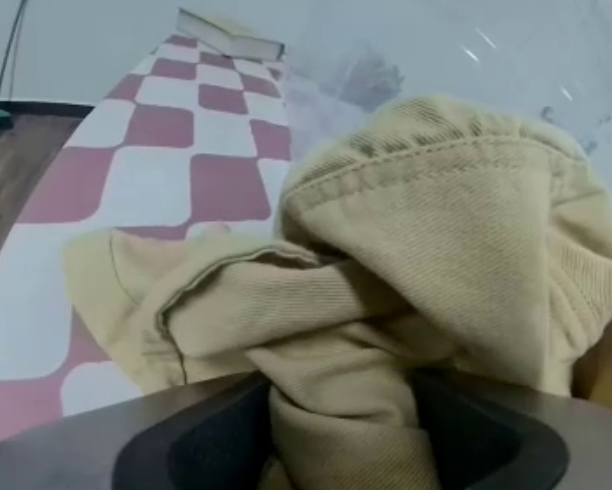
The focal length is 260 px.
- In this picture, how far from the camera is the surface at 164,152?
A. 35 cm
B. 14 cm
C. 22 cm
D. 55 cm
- C
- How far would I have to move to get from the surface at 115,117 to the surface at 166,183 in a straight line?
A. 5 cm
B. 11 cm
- B
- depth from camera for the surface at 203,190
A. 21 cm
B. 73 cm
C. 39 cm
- A
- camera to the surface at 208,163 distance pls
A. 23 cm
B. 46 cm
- A
